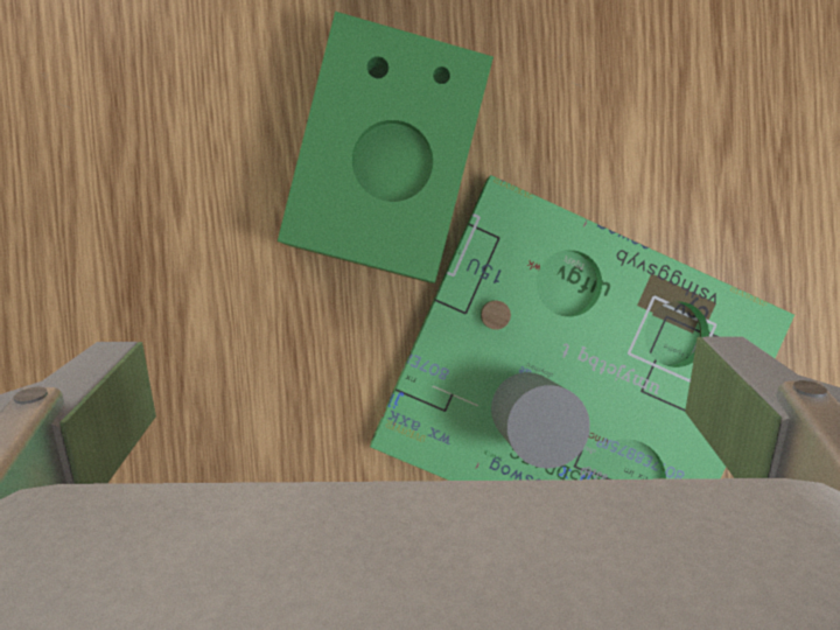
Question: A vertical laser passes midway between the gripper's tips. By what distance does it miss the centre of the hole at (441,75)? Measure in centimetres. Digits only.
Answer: 13.7

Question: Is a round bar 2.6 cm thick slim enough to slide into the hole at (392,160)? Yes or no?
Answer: Yes

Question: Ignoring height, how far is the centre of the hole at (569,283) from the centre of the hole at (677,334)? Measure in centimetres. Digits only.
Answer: 7.6

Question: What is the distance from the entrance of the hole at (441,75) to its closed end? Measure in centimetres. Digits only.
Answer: 1.0

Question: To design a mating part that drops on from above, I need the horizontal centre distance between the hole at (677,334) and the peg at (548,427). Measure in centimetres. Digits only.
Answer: 10.6

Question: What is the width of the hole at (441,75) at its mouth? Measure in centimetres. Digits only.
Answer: 1.0

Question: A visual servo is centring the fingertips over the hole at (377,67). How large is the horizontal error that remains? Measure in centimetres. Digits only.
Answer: 13.9

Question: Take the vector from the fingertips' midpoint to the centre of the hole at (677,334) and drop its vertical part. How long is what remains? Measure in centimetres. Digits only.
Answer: 17.8

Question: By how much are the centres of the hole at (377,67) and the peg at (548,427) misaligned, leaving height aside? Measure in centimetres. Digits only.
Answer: 21.8

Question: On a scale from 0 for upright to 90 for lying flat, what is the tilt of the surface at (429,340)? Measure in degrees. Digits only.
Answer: 90

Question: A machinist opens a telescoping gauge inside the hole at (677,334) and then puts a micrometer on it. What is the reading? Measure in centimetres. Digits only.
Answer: 4.2

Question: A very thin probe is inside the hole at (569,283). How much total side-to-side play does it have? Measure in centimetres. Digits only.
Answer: 4.2

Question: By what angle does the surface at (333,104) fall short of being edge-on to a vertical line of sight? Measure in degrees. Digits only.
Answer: 90

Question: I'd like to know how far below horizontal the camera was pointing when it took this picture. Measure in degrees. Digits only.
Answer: 86

